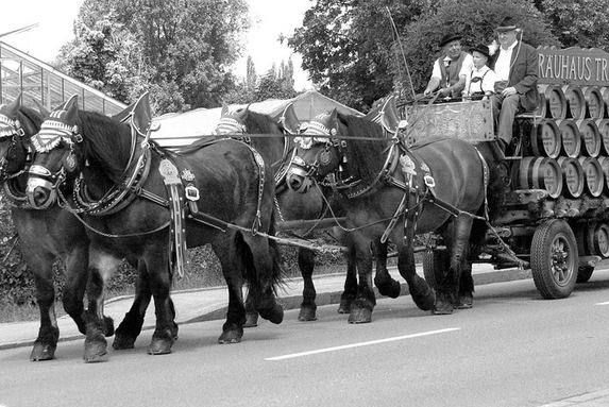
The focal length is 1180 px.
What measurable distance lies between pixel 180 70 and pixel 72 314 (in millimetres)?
59705

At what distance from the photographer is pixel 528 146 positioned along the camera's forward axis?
14.8 meters

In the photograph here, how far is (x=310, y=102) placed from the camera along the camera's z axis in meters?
25.1

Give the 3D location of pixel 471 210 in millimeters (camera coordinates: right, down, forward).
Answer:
(1993, 89, 14111)

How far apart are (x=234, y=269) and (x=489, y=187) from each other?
3968 mm

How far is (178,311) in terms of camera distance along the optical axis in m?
14.3

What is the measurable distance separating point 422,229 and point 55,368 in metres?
5.08

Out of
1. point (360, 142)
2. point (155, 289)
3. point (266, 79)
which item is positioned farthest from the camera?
point (266, 79)

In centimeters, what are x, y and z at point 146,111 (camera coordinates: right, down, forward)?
(-149, -87, 1115)

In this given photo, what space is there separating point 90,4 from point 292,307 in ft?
189

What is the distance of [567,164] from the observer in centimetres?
1481

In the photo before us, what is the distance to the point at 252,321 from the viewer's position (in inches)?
519

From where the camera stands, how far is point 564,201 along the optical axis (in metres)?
14.6

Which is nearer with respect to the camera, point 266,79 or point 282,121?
point 282,121

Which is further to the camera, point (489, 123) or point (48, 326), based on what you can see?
point (489, 123)

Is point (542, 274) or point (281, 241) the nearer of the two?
point (281, 241)

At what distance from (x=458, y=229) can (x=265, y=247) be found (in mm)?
2826

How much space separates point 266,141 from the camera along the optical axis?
13.7m

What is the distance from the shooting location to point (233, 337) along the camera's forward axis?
11540 millimetres

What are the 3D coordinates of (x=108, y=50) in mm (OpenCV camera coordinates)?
(-9707, -7599, 58909)

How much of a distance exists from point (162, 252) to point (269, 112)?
10.2m

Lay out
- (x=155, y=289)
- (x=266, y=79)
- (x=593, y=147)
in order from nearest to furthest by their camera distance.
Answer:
(x=155, y=289)
(x=593, y=147)
(x=266, y=79)

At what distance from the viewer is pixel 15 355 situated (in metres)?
11.4
